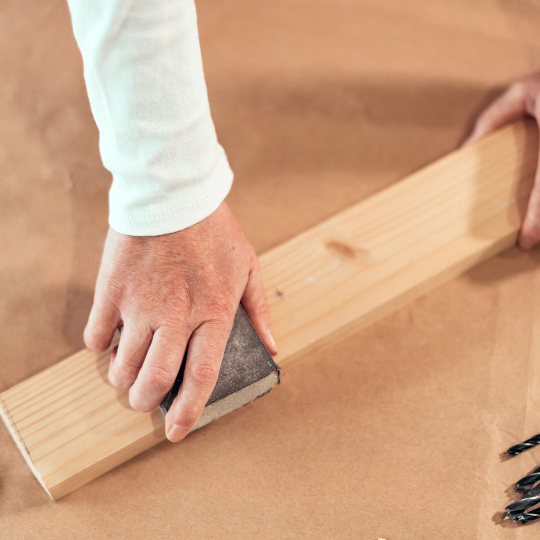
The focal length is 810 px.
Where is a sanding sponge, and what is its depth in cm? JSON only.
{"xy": [235, 373], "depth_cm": 41.6}
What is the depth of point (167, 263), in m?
0.412
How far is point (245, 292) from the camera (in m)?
0.442
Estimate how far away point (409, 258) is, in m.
0.484
